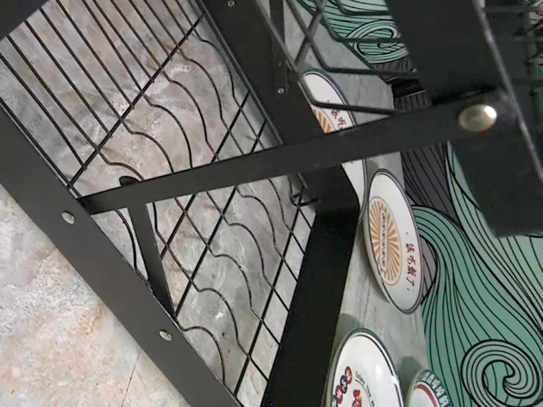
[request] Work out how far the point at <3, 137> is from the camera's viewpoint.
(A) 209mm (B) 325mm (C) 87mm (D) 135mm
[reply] (A) 209mm
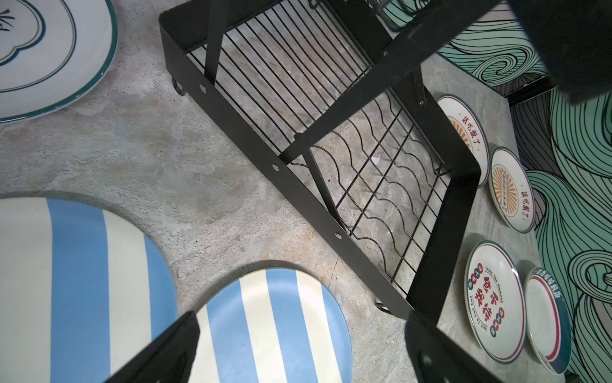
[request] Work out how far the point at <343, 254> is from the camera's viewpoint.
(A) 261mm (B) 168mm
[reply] (A) 261mm
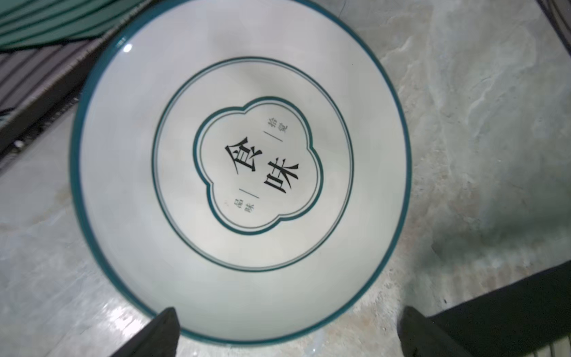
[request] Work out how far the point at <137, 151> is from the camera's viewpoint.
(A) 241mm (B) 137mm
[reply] (B) 137mm
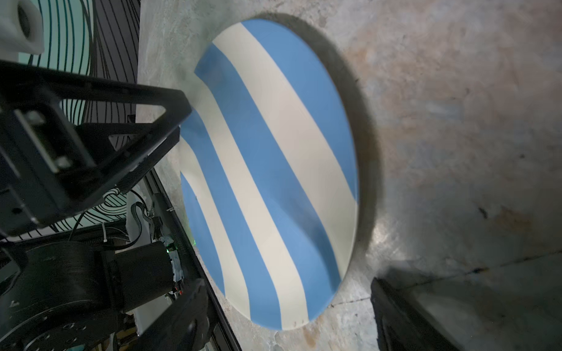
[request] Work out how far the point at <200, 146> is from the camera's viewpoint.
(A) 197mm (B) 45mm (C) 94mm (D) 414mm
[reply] (A) 197mm
